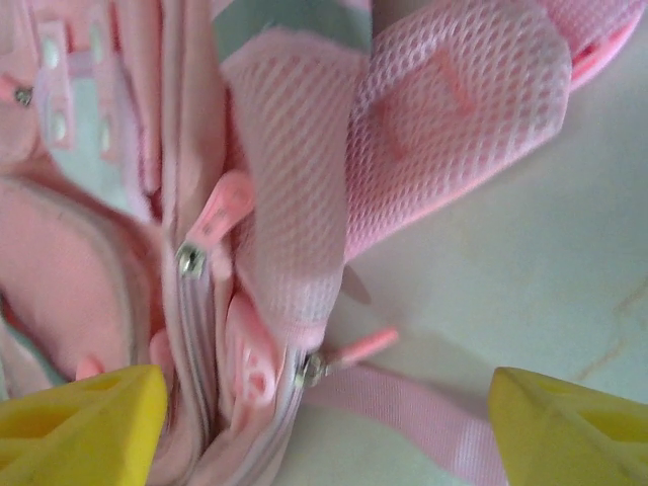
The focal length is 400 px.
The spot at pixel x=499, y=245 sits 12.4 cm from the camera.
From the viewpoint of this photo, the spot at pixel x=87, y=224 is 17.6 cm away.
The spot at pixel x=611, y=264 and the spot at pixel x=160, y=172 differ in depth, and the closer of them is the spot at pixel x=611, y=264.
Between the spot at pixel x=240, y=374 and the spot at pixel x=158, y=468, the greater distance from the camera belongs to the spot at pixel x=158, y=468.
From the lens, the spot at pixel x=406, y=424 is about 16.2 cm away.
